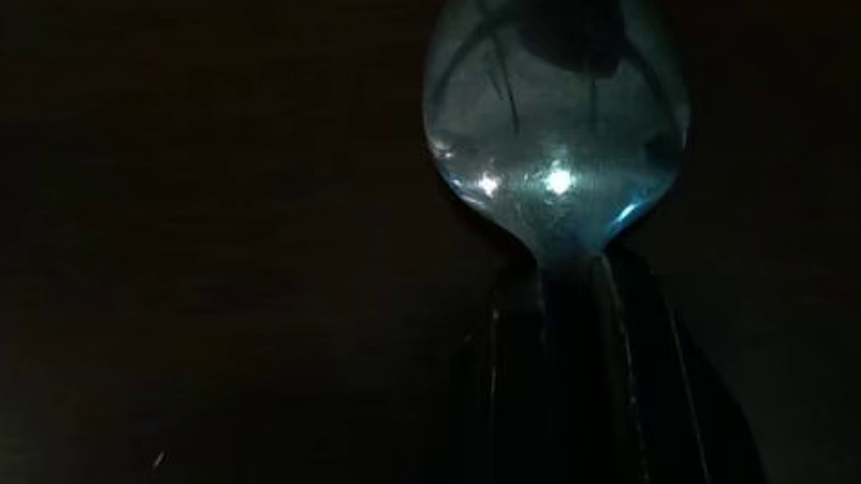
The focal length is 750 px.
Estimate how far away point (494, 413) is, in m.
0.07
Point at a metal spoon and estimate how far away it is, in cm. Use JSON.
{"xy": [556, 90], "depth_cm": 9.9}
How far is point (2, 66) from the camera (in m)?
0.11
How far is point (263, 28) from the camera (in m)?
0.11
